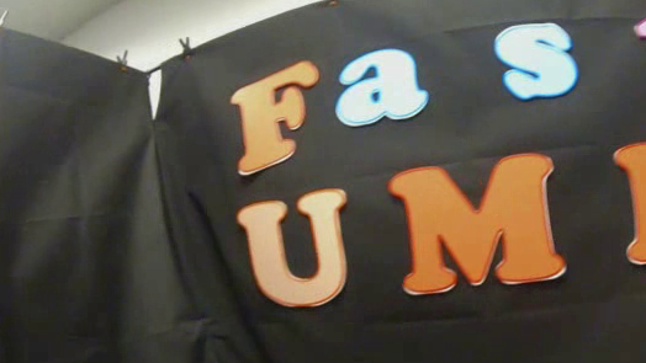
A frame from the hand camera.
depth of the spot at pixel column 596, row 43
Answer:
0.820 m or so.
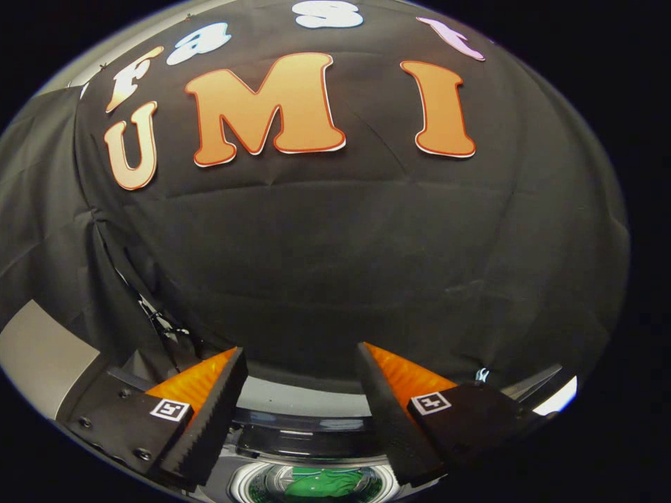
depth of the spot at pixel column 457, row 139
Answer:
0.424 m or so.
